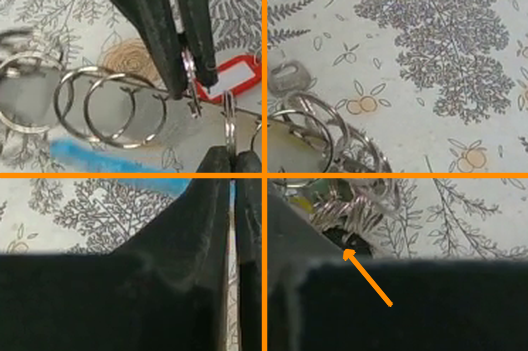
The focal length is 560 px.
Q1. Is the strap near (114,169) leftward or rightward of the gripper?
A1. For the strap near (114,169), it's left.

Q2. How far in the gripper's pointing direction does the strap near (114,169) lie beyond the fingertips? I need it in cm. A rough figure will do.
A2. Roughly 7 cm ahead of the tips.

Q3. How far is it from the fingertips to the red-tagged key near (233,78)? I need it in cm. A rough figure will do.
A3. The fingertips are 16 cm from the red-tagged key near (233,78).

